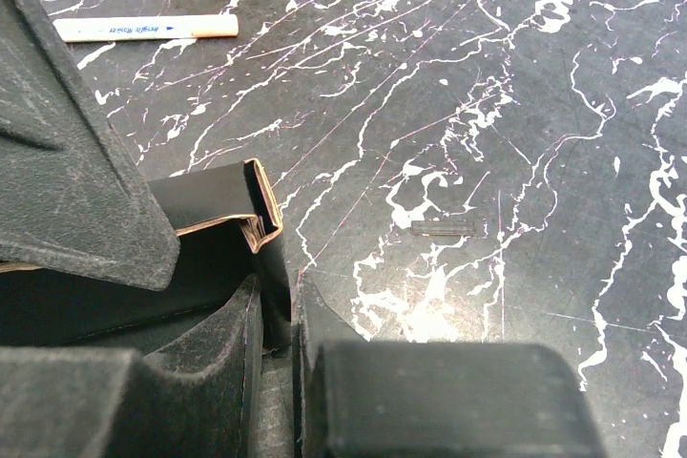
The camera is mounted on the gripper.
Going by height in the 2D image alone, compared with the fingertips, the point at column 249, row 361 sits lower.
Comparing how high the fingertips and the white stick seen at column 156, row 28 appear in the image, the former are lower.
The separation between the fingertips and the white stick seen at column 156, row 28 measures 21.0 centimetres.
